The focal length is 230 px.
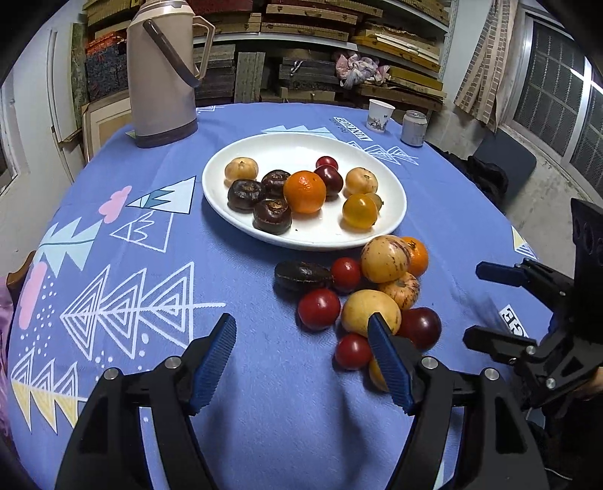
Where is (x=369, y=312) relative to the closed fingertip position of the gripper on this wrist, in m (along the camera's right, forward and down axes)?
(0.046, 0.020, 0.003)

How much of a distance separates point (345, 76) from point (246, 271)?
1.450 meters

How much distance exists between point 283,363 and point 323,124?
55.3 centimetres

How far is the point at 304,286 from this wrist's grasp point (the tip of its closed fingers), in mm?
45

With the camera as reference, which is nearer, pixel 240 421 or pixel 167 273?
pixel 240 421

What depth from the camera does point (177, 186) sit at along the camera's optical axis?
28.7 cm

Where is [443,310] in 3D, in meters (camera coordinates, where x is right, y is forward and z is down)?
(0.147, 0.205, 0.055)

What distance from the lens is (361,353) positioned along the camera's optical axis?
5.90 inches

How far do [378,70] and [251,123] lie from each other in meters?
1.259

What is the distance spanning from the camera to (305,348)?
0.169m

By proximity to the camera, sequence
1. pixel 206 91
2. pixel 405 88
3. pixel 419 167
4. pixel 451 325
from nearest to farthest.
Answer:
pixel 451 325
pixel 419 167
pixel 206 91
pixel 405 88

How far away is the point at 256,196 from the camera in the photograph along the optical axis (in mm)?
241

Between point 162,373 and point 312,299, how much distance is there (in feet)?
0.390

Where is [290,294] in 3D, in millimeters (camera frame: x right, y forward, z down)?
(-10, 199, 33)

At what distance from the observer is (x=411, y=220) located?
296 millimetres

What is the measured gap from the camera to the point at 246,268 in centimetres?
21.1

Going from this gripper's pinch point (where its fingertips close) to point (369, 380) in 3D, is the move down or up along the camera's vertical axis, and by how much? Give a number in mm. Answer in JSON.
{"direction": "down", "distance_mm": 60}

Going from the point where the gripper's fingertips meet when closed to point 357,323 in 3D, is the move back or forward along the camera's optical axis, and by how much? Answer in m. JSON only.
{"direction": "forward", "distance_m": 0.022}

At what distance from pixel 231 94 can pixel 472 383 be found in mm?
1557

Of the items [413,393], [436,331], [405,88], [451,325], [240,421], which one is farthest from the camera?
[405,88]

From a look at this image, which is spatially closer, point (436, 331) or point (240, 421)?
point (240, 421)

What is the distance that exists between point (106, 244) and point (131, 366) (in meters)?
0.161

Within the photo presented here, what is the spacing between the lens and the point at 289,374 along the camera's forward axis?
0.505 ft

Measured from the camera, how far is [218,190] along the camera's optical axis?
0.841 feet

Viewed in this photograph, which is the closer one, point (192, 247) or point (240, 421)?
point (240, 421)

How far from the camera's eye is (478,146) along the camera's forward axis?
1.138m

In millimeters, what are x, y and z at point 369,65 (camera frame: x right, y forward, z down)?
(429, 1053, -1216)
